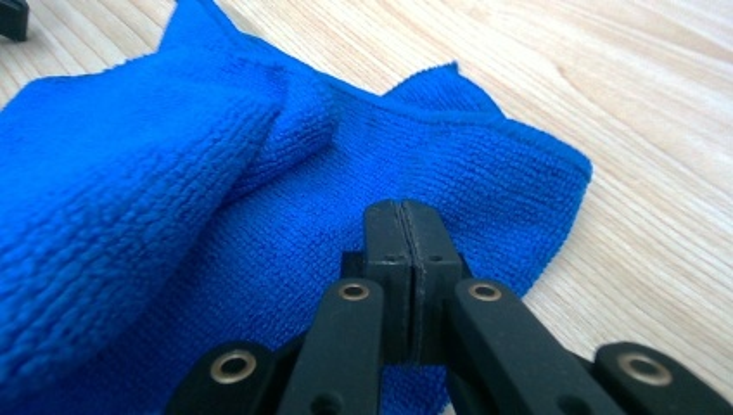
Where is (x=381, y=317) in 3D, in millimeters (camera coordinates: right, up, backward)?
(3, -18, -63)

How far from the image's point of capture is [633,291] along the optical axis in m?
0.111

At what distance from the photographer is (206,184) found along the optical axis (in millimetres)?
92

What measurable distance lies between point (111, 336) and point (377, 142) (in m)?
0.089

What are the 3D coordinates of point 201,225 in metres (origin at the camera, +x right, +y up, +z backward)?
(-0.041, -0.005, -0.093)

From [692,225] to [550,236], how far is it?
6.2cm

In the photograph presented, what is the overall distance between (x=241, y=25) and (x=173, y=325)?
143 millimetres

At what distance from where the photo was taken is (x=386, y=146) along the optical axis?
0.407 ft

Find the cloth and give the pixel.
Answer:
(260,173)

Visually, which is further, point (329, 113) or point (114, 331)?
point (329, 113)

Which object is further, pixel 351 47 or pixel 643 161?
pixel 351 47

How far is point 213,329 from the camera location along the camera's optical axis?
9.2 centimetres

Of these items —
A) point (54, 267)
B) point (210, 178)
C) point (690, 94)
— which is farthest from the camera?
point (690, 94)

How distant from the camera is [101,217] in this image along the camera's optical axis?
7.6cm

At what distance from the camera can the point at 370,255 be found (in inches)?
3.09

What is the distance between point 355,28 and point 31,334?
0.157m

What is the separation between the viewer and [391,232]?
8.7cm

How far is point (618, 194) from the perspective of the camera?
12.6cm
